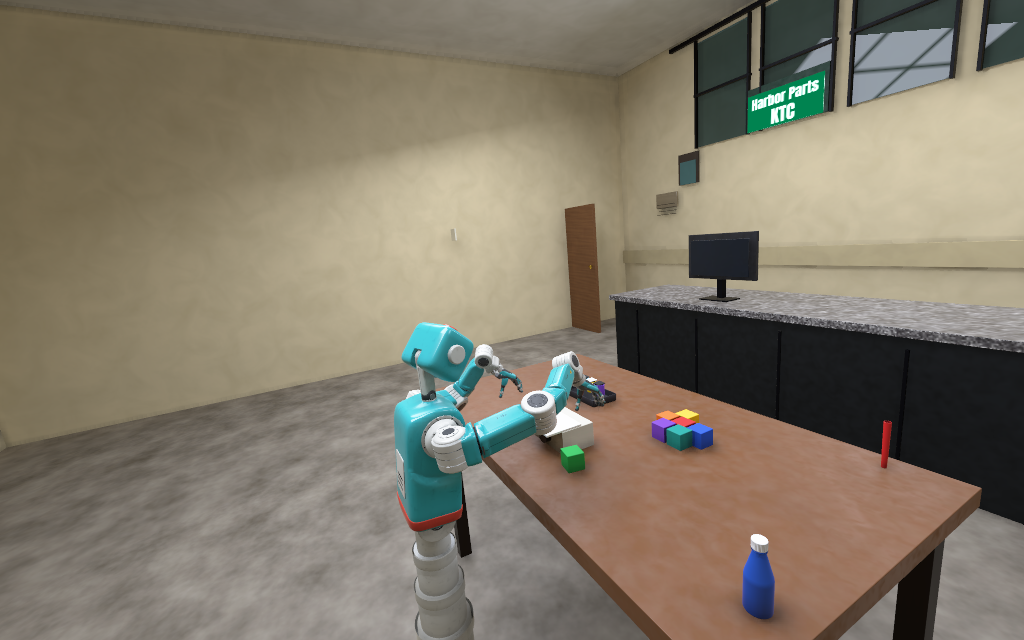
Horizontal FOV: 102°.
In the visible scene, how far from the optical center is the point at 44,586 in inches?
85.13

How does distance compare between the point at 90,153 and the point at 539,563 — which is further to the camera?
the point at 90,153

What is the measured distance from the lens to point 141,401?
4.51 meters

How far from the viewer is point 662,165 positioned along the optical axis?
6330 mm

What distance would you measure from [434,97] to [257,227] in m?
2.78

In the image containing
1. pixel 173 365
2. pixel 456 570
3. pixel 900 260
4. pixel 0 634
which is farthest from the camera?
pixel 173 365

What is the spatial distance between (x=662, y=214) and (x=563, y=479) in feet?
19.85

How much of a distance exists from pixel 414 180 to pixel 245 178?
6.319ft

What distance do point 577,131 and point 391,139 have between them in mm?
2961

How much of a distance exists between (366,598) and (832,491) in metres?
1.90

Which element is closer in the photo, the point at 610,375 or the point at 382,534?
the point at 610,375

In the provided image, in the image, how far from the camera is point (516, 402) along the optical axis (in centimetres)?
175.9

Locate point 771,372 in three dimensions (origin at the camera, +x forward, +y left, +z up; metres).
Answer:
(2.939, -1.838, -0.372)

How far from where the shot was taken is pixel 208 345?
4.72 meters

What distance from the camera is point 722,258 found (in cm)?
340.1

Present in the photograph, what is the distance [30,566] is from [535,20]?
620.7 centimetres

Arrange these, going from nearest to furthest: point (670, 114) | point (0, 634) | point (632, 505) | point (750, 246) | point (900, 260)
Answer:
point (632, 505)
point (0, 634)
point (750, 246)
point (900, 260)
point (670, 114)

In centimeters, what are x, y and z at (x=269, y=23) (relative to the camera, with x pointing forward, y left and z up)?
(436.9, 255.4, 312.2)

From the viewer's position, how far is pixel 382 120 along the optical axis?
5.26 metres

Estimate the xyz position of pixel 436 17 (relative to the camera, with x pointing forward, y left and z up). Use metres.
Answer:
(4.550, 0.828, 3.318)

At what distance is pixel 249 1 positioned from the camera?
397.1 centimetres

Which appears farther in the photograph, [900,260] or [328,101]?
[328,101]

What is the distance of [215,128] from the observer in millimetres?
4498
